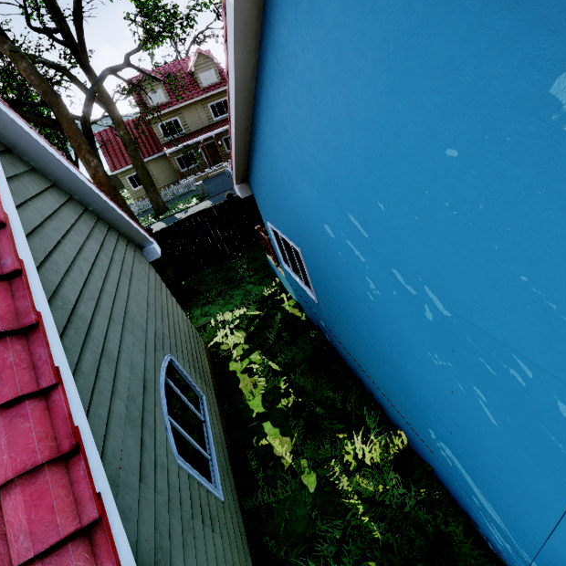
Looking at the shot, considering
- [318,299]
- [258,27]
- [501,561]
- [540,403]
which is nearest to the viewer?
[540,403]

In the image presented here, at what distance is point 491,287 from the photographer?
1.79 metres

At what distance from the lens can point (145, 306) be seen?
5124mm

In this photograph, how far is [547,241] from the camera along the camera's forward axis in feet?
4.45

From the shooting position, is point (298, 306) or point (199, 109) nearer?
point (298, 306)

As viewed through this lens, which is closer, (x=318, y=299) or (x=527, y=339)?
(x=527, y=339)

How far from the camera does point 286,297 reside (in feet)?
32.2

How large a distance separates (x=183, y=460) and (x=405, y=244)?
3609mm

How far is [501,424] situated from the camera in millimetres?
2350

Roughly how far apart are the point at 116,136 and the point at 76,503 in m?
34.0

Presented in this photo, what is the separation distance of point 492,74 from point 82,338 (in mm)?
3656

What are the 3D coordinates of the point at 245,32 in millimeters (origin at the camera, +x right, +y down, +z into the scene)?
(-375, -2481, 2875)

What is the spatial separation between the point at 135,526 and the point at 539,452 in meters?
3.11

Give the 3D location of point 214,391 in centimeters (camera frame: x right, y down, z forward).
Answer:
(-159, 250, 677)

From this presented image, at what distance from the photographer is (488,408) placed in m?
2.41

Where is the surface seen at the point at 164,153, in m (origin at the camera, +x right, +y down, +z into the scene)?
(-11.56, -12.65, 28.51)

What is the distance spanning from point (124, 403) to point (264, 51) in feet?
13.1

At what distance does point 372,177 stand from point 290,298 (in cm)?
743

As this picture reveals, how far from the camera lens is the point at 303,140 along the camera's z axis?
3.22 metres

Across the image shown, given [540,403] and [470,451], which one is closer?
[540,403]

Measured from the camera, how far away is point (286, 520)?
15.6ft

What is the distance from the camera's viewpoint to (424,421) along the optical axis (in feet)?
12.8

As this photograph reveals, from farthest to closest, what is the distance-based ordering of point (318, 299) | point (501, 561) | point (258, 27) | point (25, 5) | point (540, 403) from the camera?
point (25, 5), point (318, 299), point (501, 561), point (258, 27), point (540, 403)
